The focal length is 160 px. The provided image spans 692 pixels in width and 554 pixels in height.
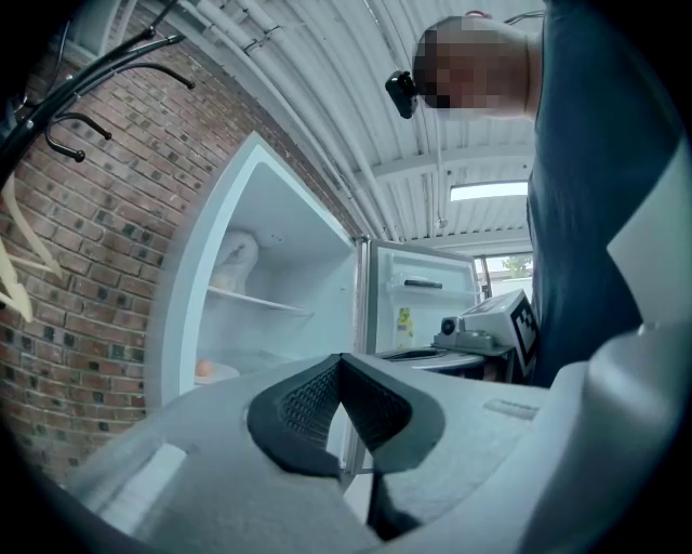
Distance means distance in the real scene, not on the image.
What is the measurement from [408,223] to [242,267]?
2938 mm

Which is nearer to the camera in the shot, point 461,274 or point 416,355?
point 416,355

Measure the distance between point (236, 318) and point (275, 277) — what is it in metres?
0.244

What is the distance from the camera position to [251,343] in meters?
0.608

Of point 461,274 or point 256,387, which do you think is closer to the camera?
point 256,387

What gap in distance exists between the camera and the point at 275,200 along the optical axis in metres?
0.341

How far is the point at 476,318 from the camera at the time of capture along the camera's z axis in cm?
13.5

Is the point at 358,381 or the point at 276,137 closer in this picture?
the point at 358,381

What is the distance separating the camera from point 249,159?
0.705 feet

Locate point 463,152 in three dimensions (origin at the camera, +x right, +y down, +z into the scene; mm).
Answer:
(1277, -1340, 1287)

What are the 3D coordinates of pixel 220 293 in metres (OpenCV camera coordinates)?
(-0.273, 0.040, 0.303)

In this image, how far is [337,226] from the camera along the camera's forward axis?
0.489 meters

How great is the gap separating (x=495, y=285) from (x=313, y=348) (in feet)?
12.490

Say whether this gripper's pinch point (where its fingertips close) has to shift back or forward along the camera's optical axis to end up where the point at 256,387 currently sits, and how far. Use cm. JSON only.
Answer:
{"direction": "back", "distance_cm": 4.6}

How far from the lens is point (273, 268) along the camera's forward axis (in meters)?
0.711

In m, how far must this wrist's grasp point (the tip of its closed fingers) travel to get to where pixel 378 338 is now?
0.393

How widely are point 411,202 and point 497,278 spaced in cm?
244.9

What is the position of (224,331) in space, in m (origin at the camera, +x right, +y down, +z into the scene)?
(-0.456, 0.213, 0.515)

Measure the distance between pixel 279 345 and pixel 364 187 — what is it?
1.797 metres

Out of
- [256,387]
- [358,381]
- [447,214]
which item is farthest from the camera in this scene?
[447,214]

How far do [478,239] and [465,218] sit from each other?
0.656 m

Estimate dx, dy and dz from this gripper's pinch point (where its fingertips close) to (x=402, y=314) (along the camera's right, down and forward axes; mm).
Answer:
(161, 62, 350)

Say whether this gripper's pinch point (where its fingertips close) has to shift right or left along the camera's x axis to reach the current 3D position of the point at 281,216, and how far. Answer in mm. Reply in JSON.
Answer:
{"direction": "left", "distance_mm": 174}

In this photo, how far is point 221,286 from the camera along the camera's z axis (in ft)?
1.295

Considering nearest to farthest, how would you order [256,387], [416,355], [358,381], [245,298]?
[256,387] < [358,381] < [416,355] < [245,298]

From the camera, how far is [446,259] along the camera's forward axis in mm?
566

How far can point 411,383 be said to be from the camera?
0.068 metres
